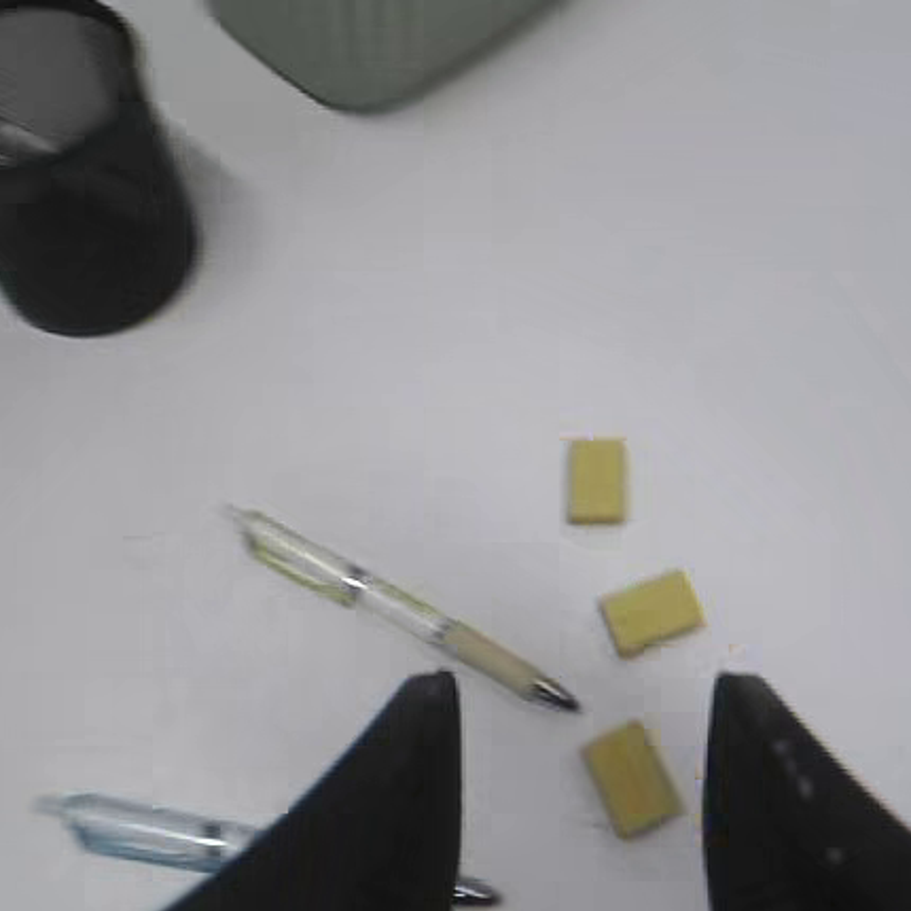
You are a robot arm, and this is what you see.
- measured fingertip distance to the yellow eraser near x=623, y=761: 0.242m
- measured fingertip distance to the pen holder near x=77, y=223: 0.313m
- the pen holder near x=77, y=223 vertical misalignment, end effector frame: up 0.026m
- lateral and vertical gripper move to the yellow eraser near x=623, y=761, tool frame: right 0.018m / down 0.143m
